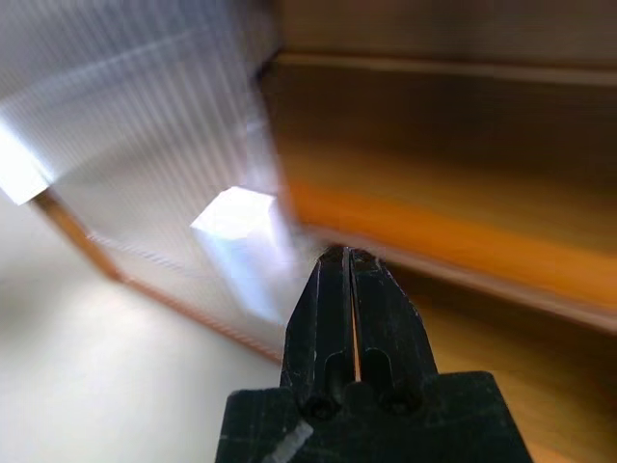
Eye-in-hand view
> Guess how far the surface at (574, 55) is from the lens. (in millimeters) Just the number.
138
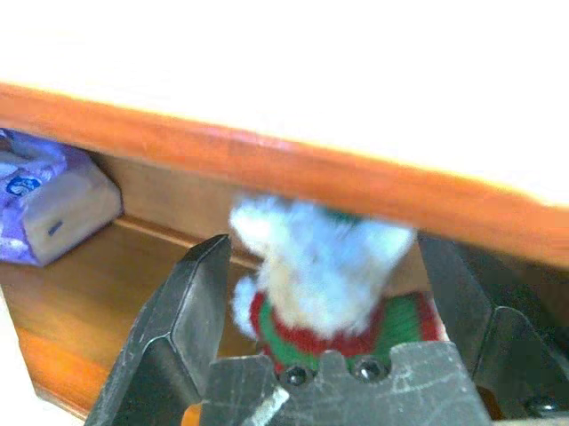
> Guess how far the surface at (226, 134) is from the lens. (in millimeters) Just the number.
75
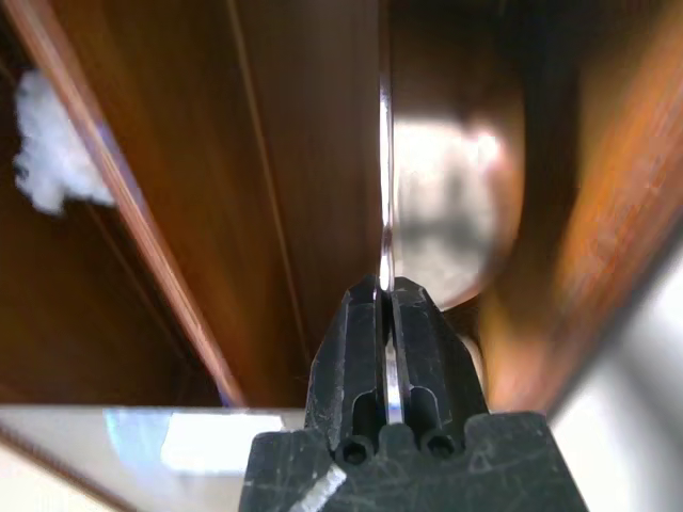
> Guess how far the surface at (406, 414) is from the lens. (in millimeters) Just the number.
73
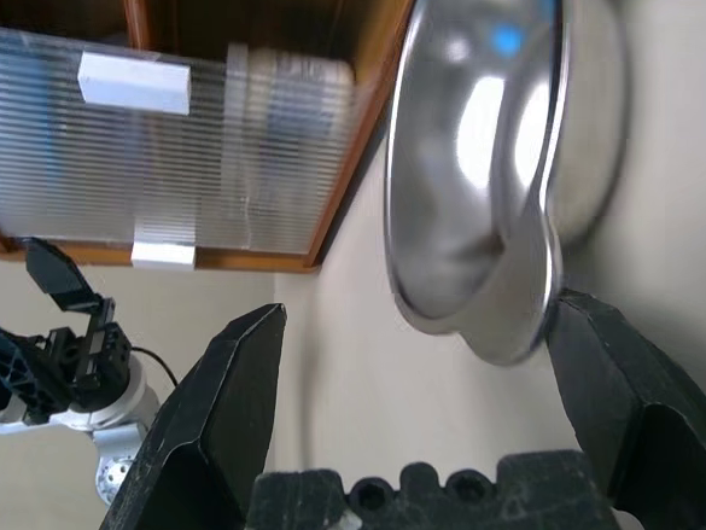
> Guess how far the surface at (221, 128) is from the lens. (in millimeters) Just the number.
330
